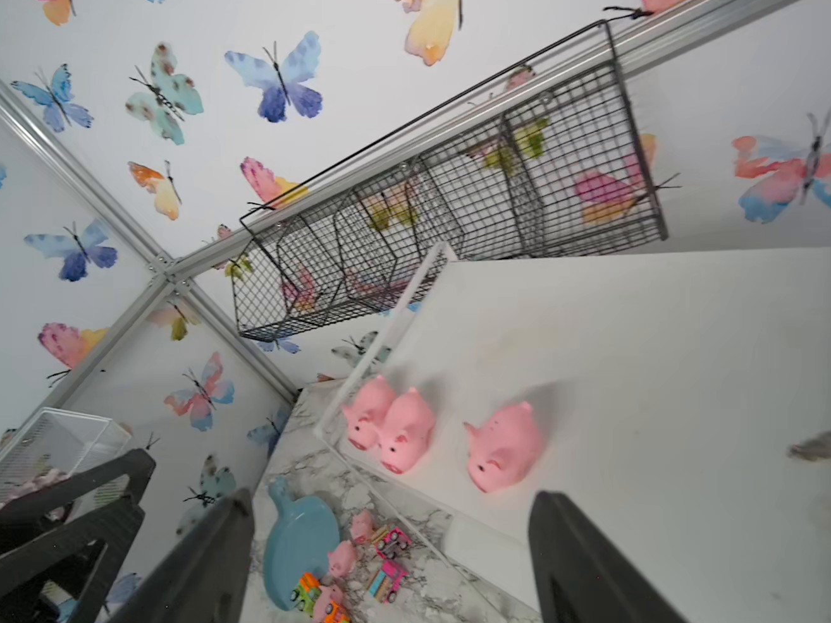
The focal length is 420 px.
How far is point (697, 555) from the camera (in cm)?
17.2
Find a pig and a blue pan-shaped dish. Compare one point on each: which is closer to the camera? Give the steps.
Pig: pixel (509, 444), depth ≈ 22.9 cm
Blue pan-shaped dish: pixel (302, 539), depth ≈ 70.5 cm
Comparison: 22.9 < 70.5
Closer: pig
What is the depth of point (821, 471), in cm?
16.8
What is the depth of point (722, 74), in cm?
41.7
